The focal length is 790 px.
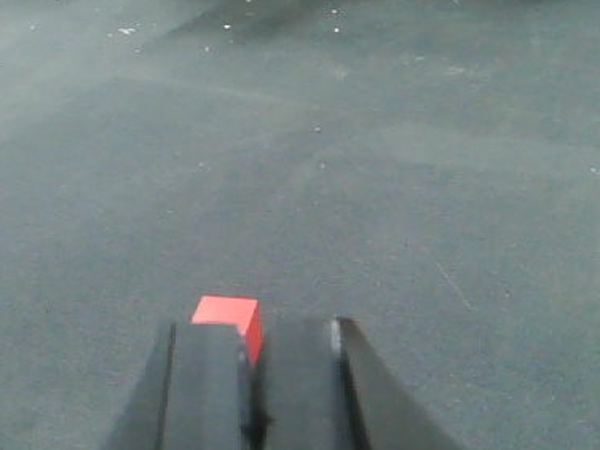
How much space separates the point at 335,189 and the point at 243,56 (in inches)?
12.44

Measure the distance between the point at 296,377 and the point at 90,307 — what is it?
0.451 metres

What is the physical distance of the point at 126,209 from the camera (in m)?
0.631

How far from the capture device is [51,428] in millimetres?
443

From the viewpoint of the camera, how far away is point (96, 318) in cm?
51.9

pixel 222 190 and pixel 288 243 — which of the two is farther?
pixel 222 190

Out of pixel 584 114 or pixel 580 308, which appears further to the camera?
pixel 584 114

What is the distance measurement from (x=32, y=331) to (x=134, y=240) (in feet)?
0.364

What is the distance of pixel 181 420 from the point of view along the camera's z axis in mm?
93

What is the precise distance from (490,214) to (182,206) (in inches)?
9.30

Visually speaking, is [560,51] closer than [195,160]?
No

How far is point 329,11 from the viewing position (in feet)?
3.284

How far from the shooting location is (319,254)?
566mm

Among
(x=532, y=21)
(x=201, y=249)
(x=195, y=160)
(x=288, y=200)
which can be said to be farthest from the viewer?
(x=532, y=21)

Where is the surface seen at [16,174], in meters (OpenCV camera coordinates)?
(-0.252, -0.045, 0.692)

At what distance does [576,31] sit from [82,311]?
0.640 m

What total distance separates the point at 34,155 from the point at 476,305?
16.83 inches

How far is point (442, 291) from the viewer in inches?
20.59

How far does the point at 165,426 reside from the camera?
0.093 meters

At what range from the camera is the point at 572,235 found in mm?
567

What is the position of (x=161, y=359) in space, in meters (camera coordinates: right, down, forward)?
(-0.018, 0.018, 0.105)

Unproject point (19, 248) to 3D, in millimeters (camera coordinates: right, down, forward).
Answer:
(-212, 18, 593)

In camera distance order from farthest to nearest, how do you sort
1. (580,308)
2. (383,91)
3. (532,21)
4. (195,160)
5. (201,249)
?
(532,21), (383,91), (195,160), (201,249), (580,308)
